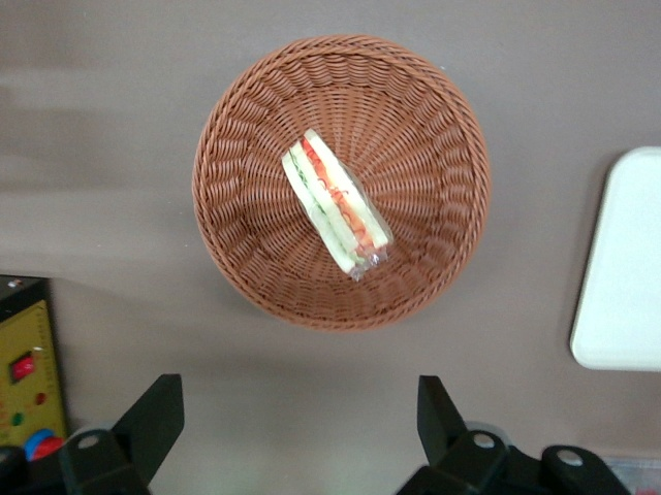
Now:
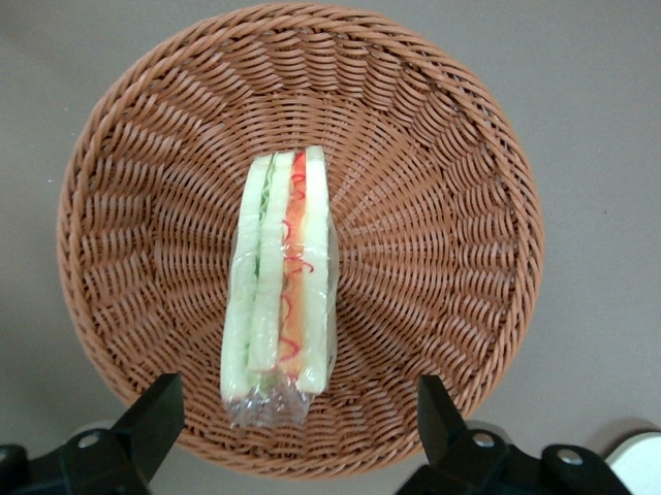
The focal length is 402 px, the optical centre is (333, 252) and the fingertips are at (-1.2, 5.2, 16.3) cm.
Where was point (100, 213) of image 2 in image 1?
[227, 240]
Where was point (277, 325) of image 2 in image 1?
[348, 226]
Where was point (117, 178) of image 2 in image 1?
[223, 218]
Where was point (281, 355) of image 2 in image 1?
[358, 238]
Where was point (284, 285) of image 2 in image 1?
[339, 207]
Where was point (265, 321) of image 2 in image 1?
[341, 226]
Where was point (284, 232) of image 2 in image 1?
[322, 184]
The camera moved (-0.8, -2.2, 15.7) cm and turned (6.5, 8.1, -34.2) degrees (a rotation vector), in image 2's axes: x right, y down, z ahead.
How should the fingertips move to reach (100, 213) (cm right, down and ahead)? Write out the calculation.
Match in image 1: (227, 240)
Lens distortion: small
Corrected for the turn = (227, 240) rotated by (-6.5, -8.1, 34.2) degrees = (181, 207)
Parallax in x = 181 − 100 = 81 px
Pixels from centre = 181 − 333 = -152 px
Depth = (focal length × move right − pixels from centre × move ahead) ÷ parallax = (402 × (-0.8) − (-152) × 15.7) ÷ 81 = (-321.6 − (-2386.4)) ÷ 81 = 2064.8 ÷ 81 = 25.5 cm
Right of the camera ≈ -14.9 cm
Down from the camera ≈ -2.5 cm
From the fingertips = (right, down, depth) − fingertips = (-14.9, -2.5, 25.5) − (-1.2, 5.2, 16.3) = (-13.7, -7.7, 9.2) cm
Between the fingers? no
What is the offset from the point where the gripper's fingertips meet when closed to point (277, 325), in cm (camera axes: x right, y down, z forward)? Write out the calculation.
Match in image 1: (348, 226)
Lens distortion: small
Corrected for the turn = (348, 226) rotated by (-6.5, -8.1, 34.2) degrees = (293, 265)
Parallax in y = 265 − 325 = -60 px
Pixels from centre = 265 − 252 = 13 px
Depth = (focal length × move down − pixels from centre × move ahead) ÷ parallax = (402 × (-2.2) − 13 × 15.7) ÷ (-60) = (-884.4 − 204.1) ÷ (-60) = -1088.5 ÷ (-60) = 18.1 cm
Right of the camera = (x − centre x) × depth ÷ focal length = (277 − 333) × 18.1 ÷ 402 = -2.5 cm
Down from the camera = (y − centre y) × depth ÷ focal length = (325 − 252) × 18.1 ÷ 402 = 3.3 cm
From the fingertips = (right, down, depth) − fingertips = (-2.5, 3.3, 18.1) − (-1.2, 5.2, 16.3) = (-1.3, -1.9, 1.8) cm
Between the fingers? no
